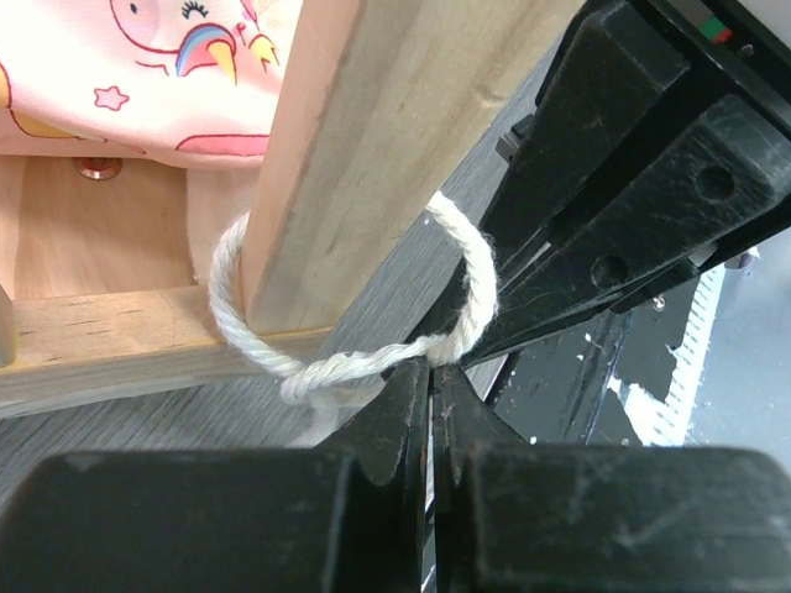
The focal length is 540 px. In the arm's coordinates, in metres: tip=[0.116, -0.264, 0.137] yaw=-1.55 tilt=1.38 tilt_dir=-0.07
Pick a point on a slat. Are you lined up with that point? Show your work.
Slat: pixel (406, 67)
Going straight down, the gripper lands at: (321, 450)
Offset right in the picture ≈ -0.043 m, after correcting for the viewing angle (in raw pixels, the point is right of the landing spot)
Offset up in the picture ≈ -0.004 m
Picture right, in the arm's axes = (cos(yaw), sin(yaw)) = (cos(-1.55), sin(-1.55)) = (0.021, -1.000)
Picture up, in the arm's axes = (-sin(yaw), cos(yaw)) = (1.000, 0.021)
Move = offset right * picture right + offset up * picture up = -0.043 * (0.021, -1.000) + (-0.004) * (1.000, 0.021) = (-0.005, 0.043) m
Goal = tip + move = (0.116, -0.264) + (-0.005, 0.043) = (0.111, -0.221) m
Length of the move = sqrt((-0.005)^2 + 0.043^2) = 0.043 m
Lined up (within 0.02 m)? 0.043 >= 0.02, so no
